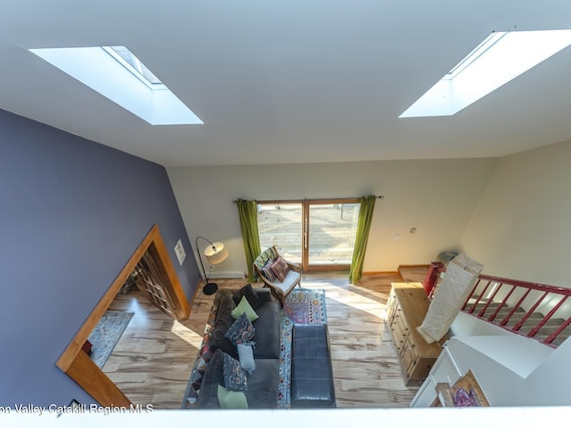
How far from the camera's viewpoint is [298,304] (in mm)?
4073

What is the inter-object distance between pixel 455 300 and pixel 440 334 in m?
0.47

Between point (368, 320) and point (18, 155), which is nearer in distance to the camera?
point (18, 155)

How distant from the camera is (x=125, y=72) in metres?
1.33

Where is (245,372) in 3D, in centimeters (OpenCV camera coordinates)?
(-45, 179, 271)

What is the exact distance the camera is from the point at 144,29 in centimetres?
72

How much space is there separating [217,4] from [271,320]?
3.36 meters

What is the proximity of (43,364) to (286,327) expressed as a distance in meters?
2.70

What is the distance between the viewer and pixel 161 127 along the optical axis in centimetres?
168

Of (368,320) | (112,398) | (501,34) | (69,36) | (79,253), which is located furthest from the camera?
(368,320)

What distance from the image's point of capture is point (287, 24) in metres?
0.71

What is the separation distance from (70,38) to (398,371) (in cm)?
406

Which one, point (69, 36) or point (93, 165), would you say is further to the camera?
point (93, 165)

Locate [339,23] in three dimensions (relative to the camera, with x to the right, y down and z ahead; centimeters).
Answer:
(16, -57, 71)

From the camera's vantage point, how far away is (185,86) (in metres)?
1.10

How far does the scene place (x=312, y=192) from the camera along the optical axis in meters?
3.83

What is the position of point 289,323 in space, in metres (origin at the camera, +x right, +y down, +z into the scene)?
(0.07, 1.72, 3.75)

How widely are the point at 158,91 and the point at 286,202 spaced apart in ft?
8.51

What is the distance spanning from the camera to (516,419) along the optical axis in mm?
362

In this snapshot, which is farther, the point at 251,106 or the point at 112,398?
the point at 112,398

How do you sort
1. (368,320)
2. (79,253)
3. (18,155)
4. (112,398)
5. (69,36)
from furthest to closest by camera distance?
(368,320)
(112,398)
(79,253)
(18,155)
(69,36)

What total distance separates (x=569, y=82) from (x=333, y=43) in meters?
1.23

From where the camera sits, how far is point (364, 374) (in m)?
3.04
